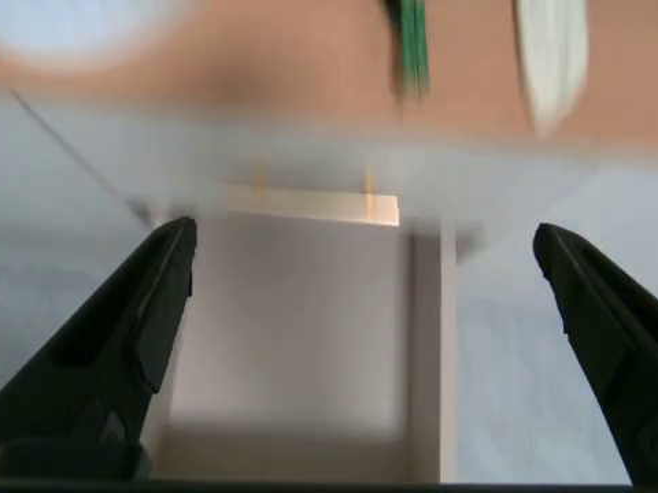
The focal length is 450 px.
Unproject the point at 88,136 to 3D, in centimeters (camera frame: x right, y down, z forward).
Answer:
(-17.6, -8.1, 32.9)

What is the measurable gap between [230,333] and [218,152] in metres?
0.343

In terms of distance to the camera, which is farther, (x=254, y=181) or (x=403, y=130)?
(x=254, y=181)

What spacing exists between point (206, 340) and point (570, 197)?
47.9 cm

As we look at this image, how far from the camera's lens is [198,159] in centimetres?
35.8

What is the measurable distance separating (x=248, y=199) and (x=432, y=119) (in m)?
0.187

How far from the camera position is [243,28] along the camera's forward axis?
275 millimetres

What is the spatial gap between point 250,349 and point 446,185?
1.211ft

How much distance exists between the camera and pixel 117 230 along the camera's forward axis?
0.563 m

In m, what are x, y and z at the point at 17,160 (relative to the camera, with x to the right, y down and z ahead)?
(-0.261, -0.072, 0.375)

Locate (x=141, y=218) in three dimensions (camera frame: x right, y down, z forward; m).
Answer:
(-0.213, -0.032, 0.511)

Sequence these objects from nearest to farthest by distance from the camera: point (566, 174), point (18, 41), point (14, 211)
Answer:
1. point (18, 41)
2. point (566, 174)
3. point (14, 211)

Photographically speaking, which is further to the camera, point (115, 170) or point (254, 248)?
point (254, 248)

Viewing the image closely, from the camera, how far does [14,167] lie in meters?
0.387

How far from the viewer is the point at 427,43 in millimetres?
281

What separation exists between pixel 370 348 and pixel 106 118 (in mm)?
447

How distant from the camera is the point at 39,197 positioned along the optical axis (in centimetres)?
46.0

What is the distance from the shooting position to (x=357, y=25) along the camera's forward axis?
0.281 meters

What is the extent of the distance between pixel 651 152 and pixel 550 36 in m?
0.101

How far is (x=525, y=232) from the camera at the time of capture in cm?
49.7

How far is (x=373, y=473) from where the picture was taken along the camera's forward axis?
58.9 centimetres

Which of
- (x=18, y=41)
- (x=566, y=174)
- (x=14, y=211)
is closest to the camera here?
(x=18, y=41)

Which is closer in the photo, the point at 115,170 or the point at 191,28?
the point at 191,28
